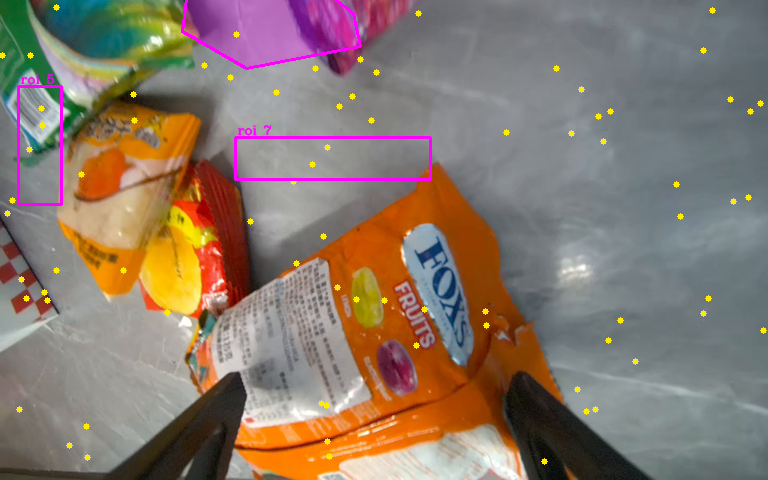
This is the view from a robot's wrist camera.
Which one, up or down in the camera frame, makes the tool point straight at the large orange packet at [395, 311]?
up
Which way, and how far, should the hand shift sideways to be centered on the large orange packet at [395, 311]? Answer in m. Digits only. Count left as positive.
-0.007
